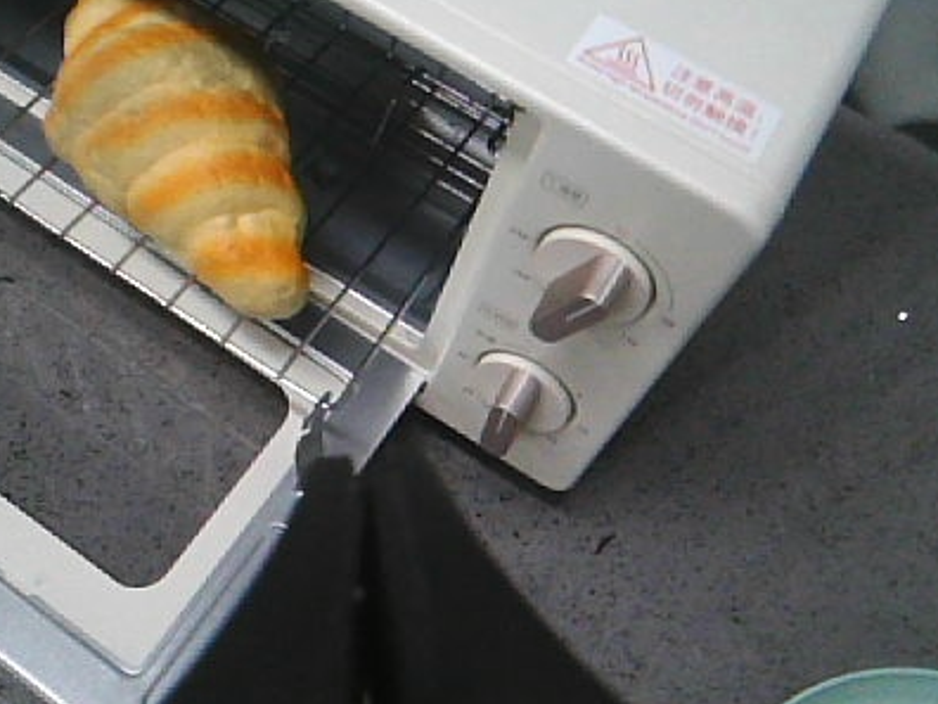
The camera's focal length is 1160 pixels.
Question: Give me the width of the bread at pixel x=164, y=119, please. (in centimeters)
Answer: Approximately 6.9 centimeters.

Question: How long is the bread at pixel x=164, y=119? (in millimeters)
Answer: 111 millimeters.

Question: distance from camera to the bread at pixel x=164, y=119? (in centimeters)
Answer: Looks like 38.2 centimeters.

